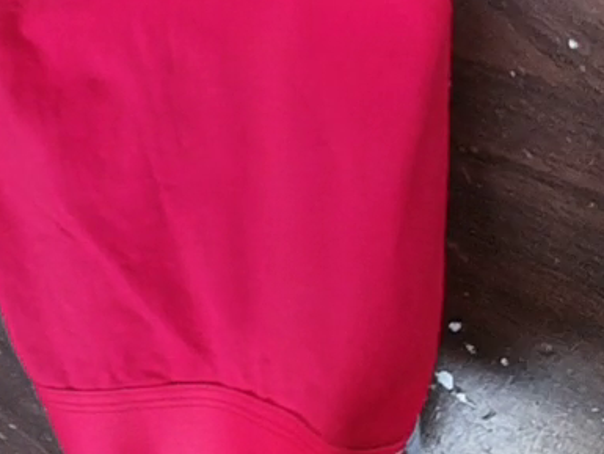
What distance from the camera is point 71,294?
15.0 centimetres

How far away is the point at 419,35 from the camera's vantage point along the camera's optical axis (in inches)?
4.11

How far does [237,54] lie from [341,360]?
0.261ft

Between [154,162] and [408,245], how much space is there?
7.2cm

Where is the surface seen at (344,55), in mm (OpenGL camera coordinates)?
(9, 38, -114)

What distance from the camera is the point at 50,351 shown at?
155 mm

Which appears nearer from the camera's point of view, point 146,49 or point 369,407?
point 369,407

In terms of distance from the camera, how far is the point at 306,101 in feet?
0.396

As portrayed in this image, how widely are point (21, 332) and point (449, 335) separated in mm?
136

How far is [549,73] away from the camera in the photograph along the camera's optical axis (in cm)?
11.8

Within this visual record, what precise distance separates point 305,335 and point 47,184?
85 mm

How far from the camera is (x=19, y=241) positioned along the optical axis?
163 mm

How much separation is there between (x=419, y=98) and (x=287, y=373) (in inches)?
2.90

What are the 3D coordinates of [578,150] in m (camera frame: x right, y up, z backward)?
(0.067, 0.018, -0.118)

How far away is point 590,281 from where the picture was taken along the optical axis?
4.72 inches

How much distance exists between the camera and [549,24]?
116 mm

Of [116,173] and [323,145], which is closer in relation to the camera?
[323,145]

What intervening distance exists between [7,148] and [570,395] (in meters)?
0.178

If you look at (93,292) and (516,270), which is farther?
(93,292)

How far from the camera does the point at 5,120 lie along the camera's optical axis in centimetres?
14.4

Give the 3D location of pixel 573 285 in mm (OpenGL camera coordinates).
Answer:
(68, -15, -122)
